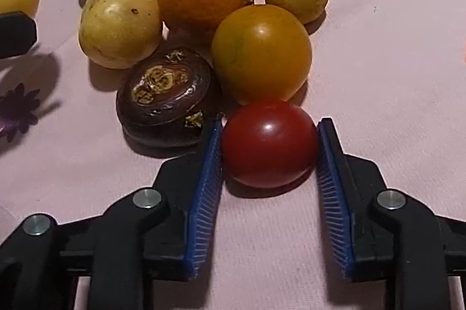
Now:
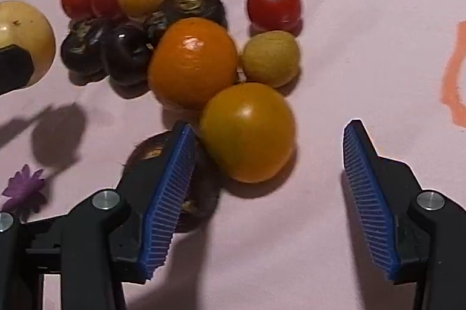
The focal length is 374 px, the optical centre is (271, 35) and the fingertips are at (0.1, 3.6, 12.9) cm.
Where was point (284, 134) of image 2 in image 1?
[300, 60]
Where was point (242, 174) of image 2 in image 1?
[250, 98]
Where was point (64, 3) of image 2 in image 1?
out of view
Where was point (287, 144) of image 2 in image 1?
[302, 72]
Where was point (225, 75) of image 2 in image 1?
out of view
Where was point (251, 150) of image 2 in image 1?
[263, 71]
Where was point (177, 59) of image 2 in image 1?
out of view
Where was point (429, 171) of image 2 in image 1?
[453, 124]
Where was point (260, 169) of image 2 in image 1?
[271, 93]
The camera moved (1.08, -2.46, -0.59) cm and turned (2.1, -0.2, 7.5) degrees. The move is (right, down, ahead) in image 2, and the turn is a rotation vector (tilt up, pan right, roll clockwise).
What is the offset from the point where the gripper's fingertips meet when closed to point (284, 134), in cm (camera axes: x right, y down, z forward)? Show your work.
Match in image 1: (300, 60)
Lens distortion: small
With the camera's turn undone = (300, 60) rotated by (-2.1, 0.2, -7.5) degrees = (305, 70)
Disparity in y = 70 − 134 = -64 px
Pixels from centre = 70 − 35 = 35 px
Depth = (focal length × move down − pixels from centre × move ahead) ÷ disparity = (374 × (-2.46) − 35 × (-0.59)) ÷ (-64) = (-920.04 − (-20.65)) ÷ (-64) = -899.39 ÷ (-64) = 14.1 cm
Right of the camera = (x − centre x) × depth ÷ focal length = (284 − 271) × 14.1 ÷ 374 = 0.5 cm
Down from the camera = (y − centre y) × depth ÷ focal length = (134 − 35) × 14.1 ÷ 374 = 3.7 cm
From the fingertips = (right, down, depth) − fingertips = (0.5, 3.7, 14.1) − (0.1, 3.6, 12.9) = (0.4, 0.1, 1.2) cm
Between the fingers? maybe
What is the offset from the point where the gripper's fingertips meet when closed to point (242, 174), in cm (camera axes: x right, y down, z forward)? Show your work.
Match in image 1: (250, 98)
Lens distortion: too large to triangulate
Estimated depth ≈ 13.3 cm
Right of the camera ≈ -1.1 cm
Down from the camera ≈ 5.2 cm
From the fingertips = (right, down, depth) − fingertips = (-1.1, 5.2, 13.3) − (0.1, 3.6, 12.9) = (-1.2, 1.6, 0.4) cm
Between the fingers? maybe
